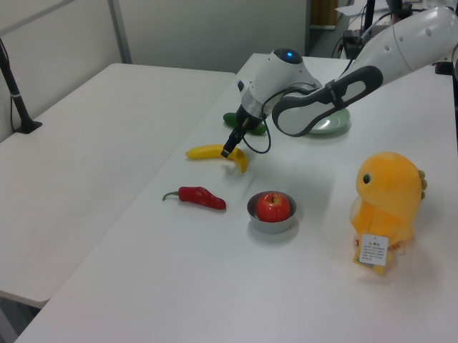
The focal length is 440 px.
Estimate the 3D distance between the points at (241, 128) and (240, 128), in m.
0.004
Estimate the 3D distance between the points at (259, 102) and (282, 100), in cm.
9.3
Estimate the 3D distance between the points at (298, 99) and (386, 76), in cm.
19.1
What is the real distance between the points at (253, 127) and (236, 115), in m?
0.06
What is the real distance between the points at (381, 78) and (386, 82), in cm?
2.0
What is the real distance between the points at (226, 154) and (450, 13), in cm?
63.3
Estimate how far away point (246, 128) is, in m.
1.17
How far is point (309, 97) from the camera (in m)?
0.97
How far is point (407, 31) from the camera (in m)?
0.88
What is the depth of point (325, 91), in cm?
94.5
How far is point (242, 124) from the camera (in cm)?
116.4
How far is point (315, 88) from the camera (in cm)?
105.0
